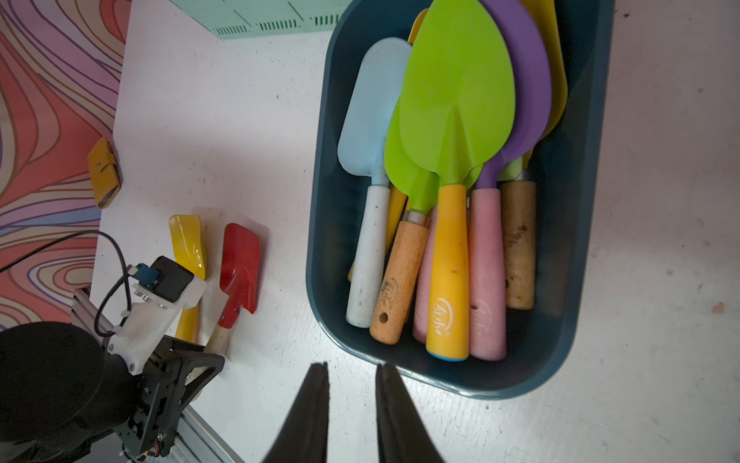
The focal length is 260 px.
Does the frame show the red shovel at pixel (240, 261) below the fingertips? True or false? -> False
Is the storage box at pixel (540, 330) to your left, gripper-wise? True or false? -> False
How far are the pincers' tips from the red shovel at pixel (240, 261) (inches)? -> About 10.2 inches
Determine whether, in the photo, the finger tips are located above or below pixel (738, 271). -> Below
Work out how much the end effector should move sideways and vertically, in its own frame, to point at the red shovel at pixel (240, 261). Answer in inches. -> 5.7 inches left and 3.2 inches down
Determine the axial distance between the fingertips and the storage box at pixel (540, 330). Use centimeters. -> About 5.3 centimeters
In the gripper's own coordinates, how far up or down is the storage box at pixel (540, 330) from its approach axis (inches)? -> 1.2 inches down
